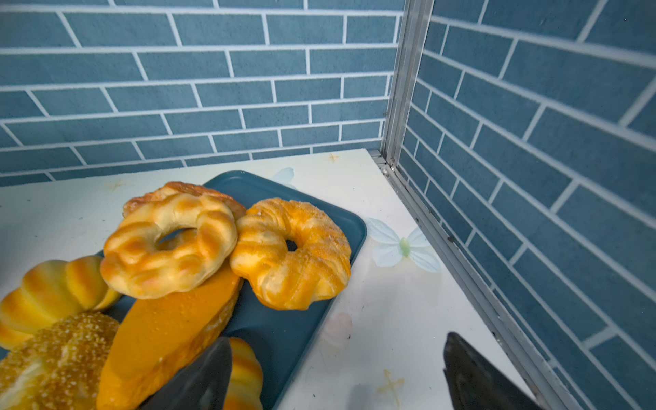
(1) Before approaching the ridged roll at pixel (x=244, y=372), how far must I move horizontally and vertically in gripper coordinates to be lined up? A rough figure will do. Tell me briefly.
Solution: It's 6 cm left and 9 cm down.
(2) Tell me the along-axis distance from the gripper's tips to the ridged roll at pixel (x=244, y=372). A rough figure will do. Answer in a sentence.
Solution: The forward distance from the fingertips along the tool axis to the ridged roll at pixel (x=244, y=372) is 4 cm.
